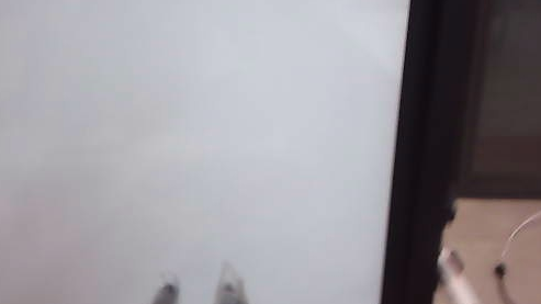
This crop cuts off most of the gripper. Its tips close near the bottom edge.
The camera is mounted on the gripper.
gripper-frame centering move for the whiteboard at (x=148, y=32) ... 6 cm left, 6 cm down
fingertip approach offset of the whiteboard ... 25 cm
